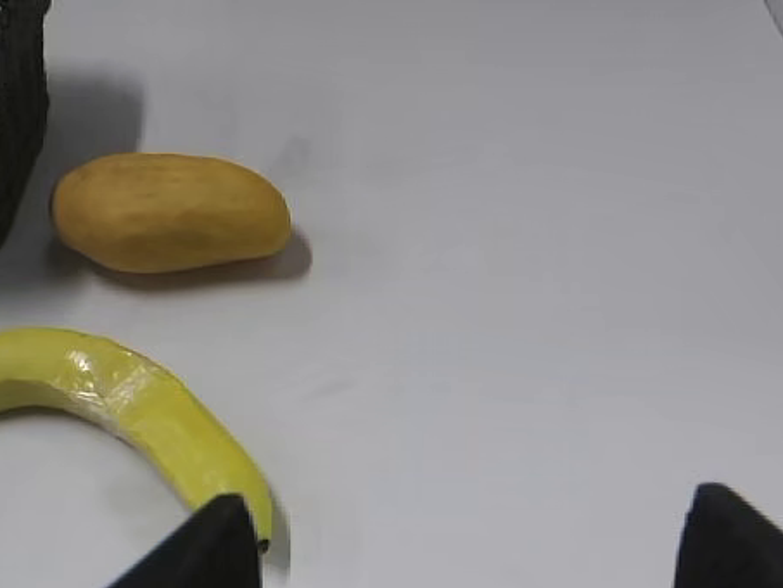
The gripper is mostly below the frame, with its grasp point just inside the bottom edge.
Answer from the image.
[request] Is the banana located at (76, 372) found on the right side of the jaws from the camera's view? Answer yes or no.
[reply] no
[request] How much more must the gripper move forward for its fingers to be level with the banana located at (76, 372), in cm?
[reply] 23
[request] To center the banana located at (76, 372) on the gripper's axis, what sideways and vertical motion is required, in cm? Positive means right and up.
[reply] [-16, -7]
